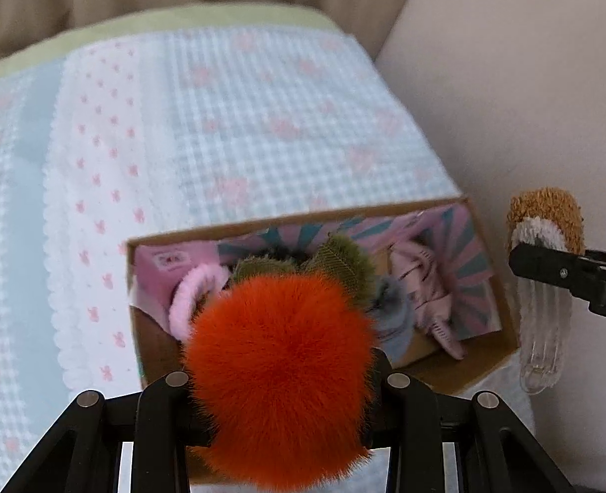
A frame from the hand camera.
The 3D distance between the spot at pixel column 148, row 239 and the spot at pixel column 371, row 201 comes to 10 inches.
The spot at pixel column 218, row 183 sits 13 inches from the camera.
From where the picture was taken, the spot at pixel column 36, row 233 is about 10 inches away.
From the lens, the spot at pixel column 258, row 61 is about 17 inches away.
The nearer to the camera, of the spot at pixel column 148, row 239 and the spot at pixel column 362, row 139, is the spot at pixel column 148, row 239.
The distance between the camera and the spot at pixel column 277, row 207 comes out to 13 inches.
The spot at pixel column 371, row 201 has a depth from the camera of 15 inches.
